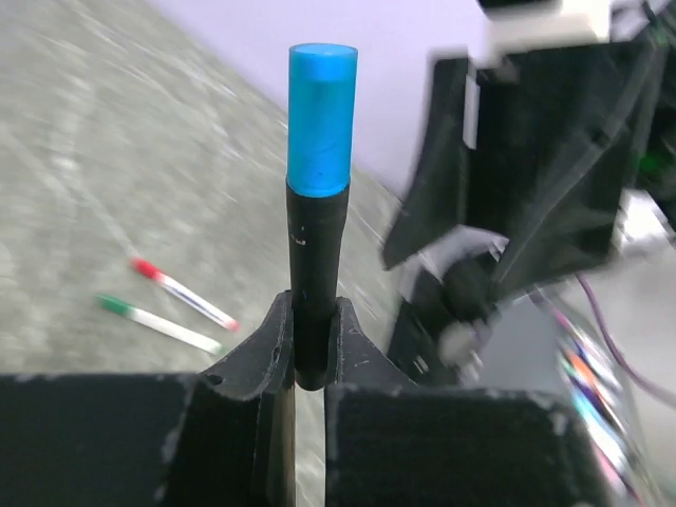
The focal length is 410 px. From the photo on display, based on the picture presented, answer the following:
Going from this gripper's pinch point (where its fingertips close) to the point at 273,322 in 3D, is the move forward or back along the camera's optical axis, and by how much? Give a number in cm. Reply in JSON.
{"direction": "back", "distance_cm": 3.6}

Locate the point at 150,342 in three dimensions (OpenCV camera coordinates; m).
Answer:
(-0.177, 0.082, 0.390)

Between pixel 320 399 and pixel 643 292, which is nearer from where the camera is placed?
pixel 320 399

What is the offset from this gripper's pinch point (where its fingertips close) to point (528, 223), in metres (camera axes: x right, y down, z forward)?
(0.084, -0.031, 0.019)

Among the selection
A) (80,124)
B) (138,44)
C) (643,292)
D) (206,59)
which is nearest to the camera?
(80,124)

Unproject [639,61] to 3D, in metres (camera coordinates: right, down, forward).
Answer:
(0.121, -0.078, 0.163)

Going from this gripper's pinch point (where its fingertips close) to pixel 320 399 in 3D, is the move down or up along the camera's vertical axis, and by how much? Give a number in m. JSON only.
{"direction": "down", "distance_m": 0.140}

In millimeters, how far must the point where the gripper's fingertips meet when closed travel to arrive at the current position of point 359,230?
513

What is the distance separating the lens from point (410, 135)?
0.746m

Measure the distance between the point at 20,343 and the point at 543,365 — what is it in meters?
0.743

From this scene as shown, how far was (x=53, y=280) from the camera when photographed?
0.375 m

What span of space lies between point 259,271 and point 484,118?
342mm

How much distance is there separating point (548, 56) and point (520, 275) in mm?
107

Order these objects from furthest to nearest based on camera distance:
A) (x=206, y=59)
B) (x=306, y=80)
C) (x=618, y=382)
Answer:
(x=618, y=382) > (x=206, y=59) > (x=306, y=80)

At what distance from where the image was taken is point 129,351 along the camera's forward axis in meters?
0.376

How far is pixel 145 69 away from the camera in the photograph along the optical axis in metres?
0.598

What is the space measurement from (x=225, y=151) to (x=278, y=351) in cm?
54.6

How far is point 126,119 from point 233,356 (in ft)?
1.761

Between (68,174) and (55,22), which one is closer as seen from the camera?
(68,174)

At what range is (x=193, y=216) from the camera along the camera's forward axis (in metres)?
0.499

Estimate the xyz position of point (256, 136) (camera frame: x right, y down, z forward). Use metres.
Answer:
(-0.126, -0.188, 0.649)

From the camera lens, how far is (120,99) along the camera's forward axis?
0.539 m

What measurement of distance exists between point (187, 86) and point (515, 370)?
2.255 feet

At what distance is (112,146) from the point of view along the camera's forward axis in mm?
491

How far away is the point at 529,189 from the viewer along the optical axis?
0.218 meters

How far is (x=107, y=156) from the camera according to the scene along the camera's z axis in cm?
47.9

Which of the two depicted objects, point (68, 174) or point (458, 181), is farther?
point (68, 174)
